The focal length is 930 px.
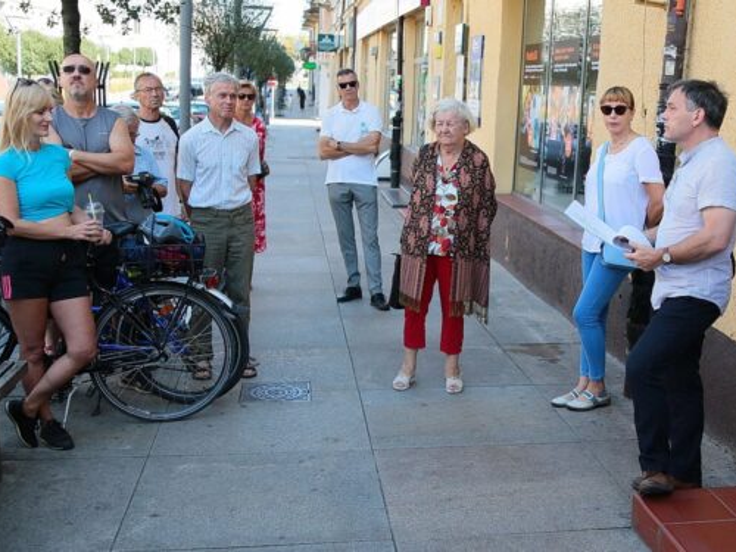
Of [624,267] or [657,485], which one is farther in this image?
[624,267]

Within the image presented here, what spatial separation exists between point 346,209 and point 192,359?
2988 millimetres

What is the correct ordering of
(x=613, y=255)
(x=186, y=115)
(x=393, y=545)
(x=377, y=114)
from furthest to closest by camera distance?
(x=186, y=115) → (x=377, y=114) → (x=613, y=255) → (x=393, y=545)

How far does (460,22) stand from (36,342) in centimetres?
900

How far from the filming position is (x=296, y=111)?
216 feet

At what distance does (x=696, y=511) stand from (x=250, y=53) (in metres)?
33.3

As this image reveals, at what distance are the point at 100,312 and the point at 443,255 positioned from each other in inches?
75.0

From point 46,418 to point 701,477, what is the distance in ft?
9.88

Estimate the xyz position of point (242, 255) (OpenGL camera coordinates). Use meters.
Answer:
(-0.77, 0.13, -5.61)

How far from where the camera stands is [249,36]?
30.7 metres

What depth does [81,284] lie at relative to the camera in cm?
426

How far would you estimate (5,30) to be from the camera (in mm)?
63383

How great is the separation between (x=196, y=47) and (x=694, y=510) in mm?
29986

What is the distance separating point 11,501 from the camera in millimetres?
3881

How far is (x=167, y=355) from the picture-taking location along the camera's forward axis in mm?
4844

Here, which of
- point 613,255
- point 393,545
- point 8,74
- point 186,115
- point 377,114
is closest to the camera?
point 393,545

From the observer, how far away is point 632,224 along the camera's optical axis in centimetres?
481

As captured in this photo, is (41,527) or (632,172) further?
(632,172)

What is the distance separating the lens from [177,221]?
4.85m

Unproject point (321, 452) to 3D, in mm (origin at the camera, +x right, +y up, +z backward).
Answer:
(-226, -859, -4495)

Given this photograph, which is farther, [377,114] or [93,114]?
[377,114]

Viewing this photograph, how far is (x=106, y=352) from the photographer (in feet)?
15.6

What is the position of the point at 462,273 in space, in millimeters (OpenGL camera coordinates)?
(528, 17, -5220)
